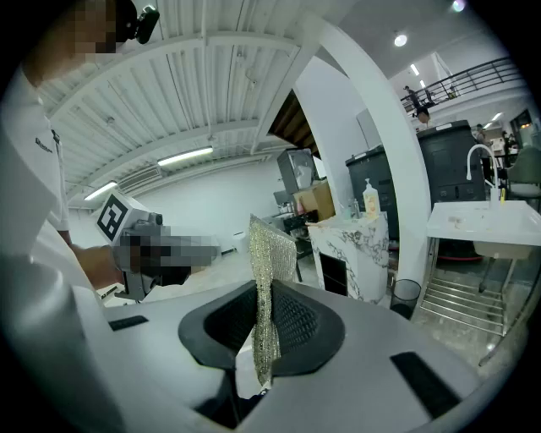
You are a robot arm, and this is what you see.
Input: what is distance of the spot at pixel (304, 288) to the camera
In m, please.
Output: 0.083
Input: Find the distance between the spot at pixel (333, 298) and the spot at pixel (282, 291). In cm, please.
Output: 3.5
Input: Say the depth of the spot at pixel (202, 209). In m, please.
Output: 3.487
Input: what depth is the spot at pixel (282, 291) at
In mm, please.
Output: 84
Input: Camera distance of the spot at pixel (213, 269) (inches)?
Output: 110.7
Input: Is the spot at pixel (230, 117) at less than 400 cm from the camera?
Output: Yes
